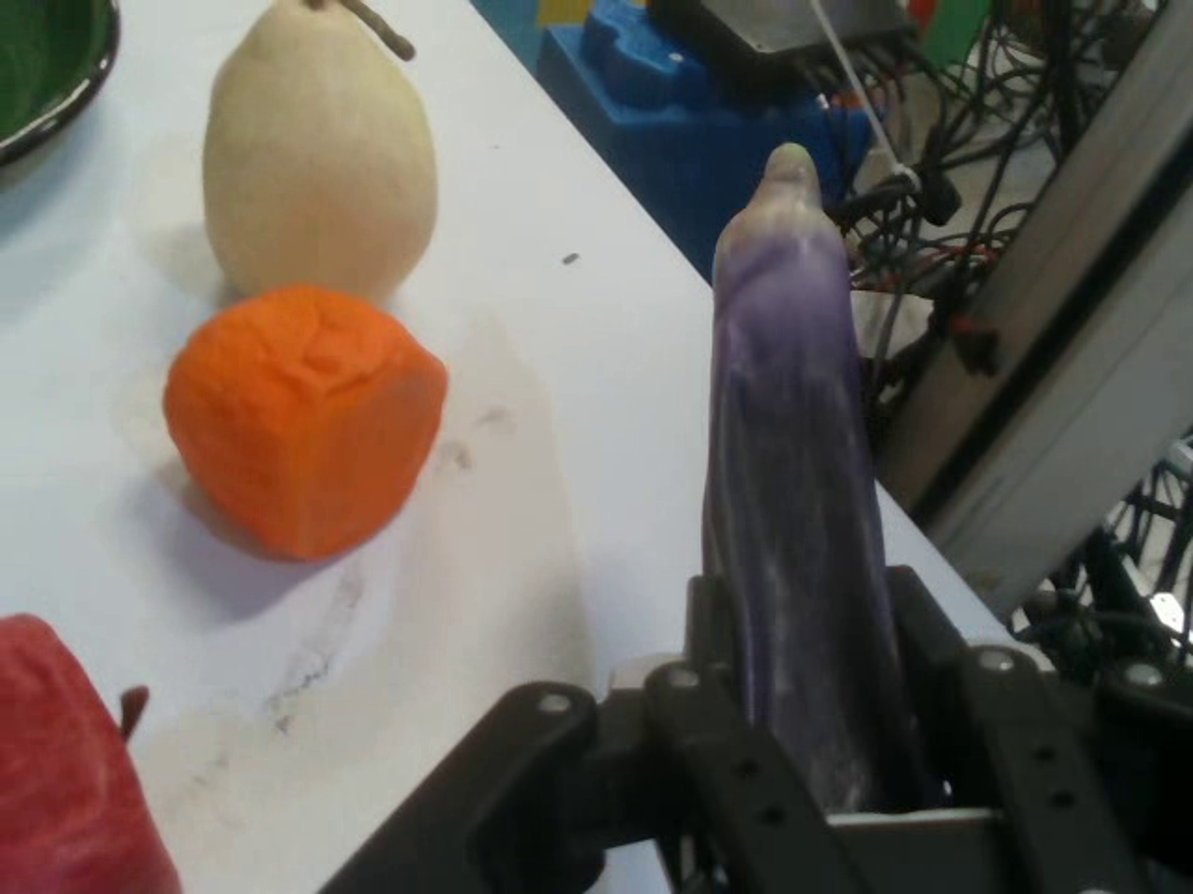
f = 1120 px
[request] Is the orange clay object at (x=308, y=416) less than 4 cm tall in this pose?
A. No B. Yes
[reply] A.
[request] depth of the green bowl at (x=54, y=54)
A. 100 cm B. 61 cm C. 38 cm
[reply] C.
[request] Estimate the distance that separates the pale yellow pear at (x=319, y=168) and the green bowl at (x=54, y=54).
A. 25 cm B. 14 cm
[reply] B.
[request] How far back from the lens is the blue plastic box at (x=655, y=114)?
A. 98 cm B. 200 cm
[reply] A.
